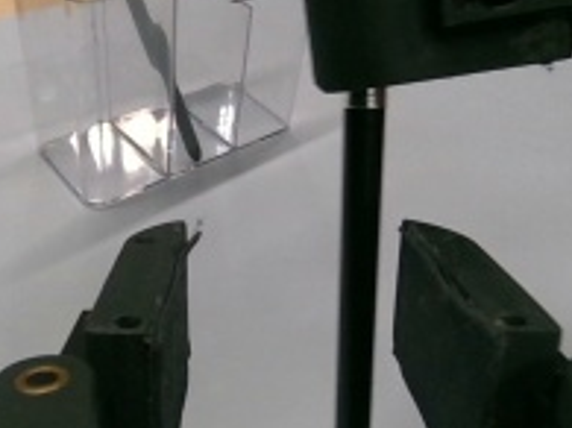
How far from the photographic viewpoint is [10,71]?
1.188ft

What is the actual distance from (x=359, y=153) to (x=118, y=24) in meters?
0.16

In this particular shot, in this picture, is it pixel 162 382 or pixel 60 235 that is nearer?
pixel 162 382

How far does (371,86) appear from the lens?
103 millimetres

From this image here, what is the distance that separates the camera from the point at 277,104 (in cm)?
33.7

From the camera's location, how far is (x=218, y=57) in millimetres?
286

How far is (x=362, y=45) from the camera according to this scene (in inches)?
3.99

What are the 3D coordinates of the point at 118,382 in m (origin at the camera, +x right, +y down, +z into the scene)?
(-0.020, 0.020, 0.075)

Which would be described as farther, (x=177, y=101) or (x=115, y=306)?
(x=177, y=101)

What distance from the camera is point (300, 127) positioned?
36.2 cm

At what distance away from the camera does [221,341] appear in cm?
24.6

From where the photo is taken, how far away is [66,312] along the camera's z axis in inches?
9.61

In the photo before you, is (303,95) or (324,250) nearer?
(324,250)

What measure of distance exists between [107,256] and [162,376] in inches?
7.90

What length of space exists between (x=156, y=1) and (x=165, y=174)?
9.0 centimetres

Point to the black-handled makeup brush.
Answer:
(359, 326)

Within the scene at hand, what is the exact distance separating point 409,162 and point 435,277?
0.27 m

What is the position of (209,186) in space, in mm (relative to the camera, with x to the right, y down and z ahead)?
(-38, -14, 314)
